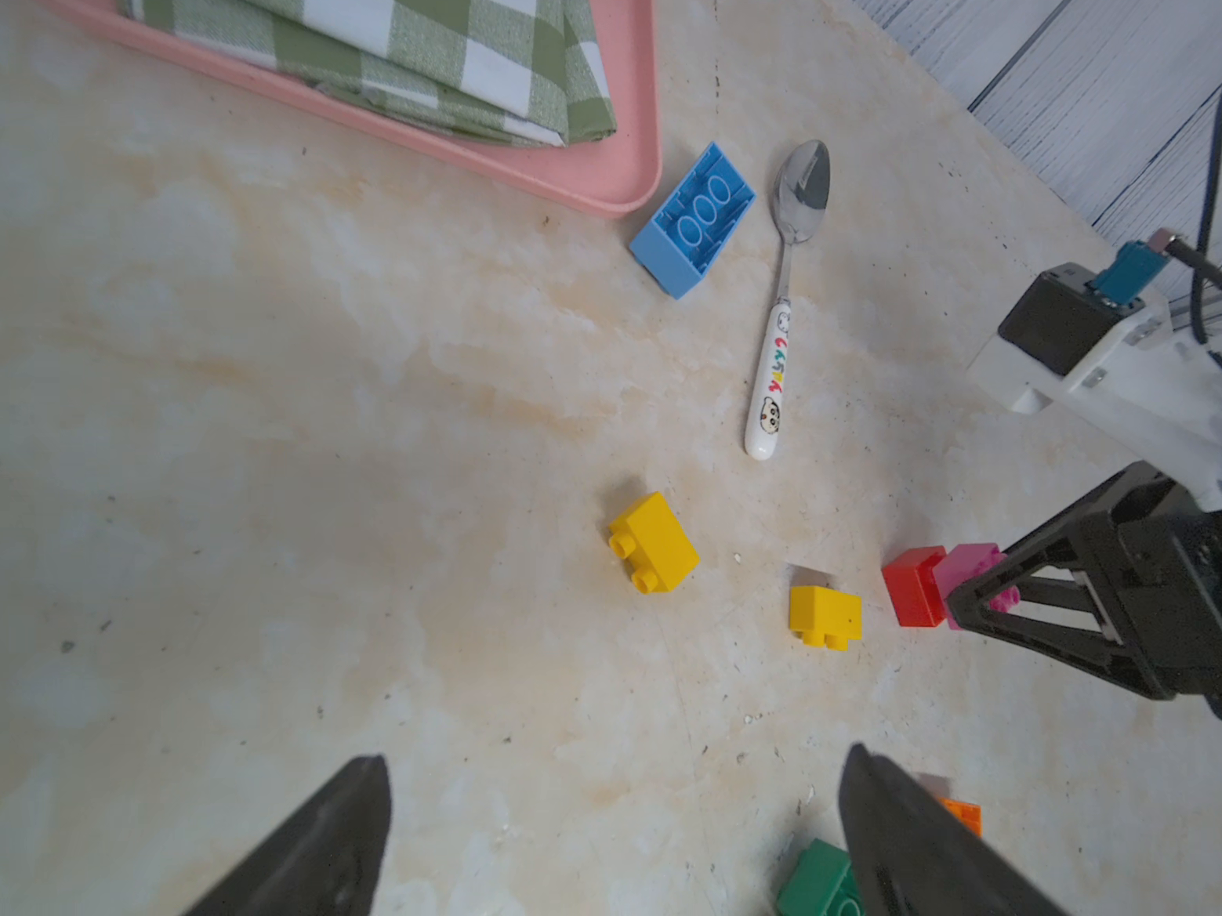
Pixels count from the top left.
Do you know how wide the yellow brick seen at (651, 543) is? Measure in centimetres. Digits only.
2.5
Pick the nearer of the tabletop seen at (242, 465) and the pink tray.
tabletop
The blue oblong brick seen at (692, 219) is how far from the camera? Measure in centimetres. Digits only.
23.2
